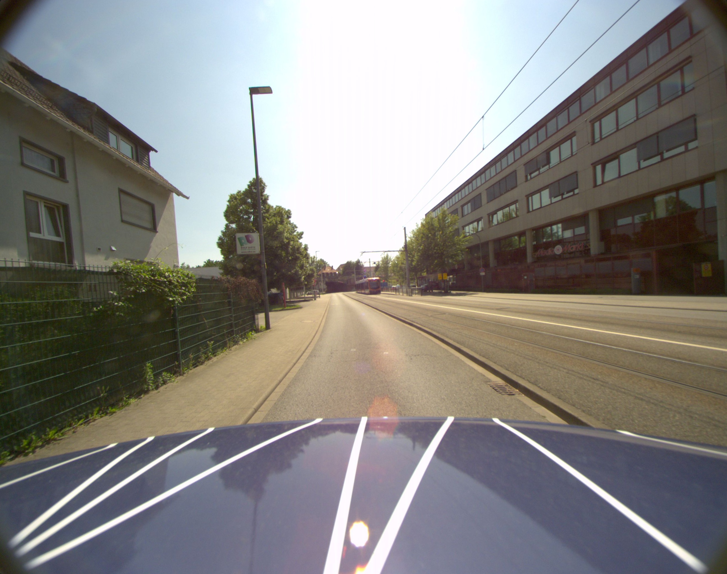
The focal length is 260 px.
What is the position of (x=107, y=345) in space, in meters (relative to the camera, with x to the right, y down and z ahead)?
(-3.39, 0.73, 3.35)

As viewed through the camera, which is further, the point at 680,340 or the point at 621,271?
the point at 621,271

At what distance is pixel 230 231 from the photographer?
72.1 feet

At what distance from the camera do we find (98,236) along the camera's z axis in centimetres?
983

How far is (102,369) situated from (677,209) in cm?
2875

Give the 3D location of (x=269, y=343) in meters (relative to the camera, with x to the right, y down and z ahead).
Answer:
(-2.98, 1.66, 7.99)

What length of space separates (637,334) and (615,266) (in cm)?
1840

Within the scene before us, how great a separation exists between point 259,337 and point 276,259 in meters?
15.6

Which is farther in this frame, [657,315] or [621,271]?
[621,271]

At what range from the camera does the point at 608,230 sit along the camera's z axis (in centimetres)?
2148

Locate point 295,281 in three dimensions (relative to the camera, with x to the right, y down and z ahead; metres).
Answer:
(-6.40, -0.77, 23.40)

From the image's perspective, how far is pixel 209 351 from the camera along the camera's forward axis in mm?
5649

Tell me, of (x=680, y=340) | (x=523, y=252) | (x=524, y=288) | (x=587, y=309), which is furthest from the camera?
(x=523, y=252)

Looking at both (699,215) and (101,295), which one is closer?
(101,295)

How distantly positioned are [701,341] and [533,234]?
27872mm

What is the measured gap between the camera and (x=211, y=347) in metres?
5.86

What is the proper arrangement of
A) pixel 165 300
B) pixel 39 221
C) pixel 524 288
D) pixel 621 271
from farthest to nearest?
1. pixel 524 288
2. pixel 621 271
3. pixel 39 221
4. pixel 165 300

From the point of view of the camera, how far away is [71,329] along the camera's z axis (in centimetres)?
296

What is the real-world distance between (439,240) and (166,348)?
1367 inches

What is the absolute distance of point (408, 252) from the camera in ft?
149

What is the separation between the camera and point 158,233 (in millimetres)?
13326

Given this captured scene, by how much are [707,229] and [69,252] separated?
3232 centimetres

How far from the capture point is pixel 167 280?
4435 millimetres
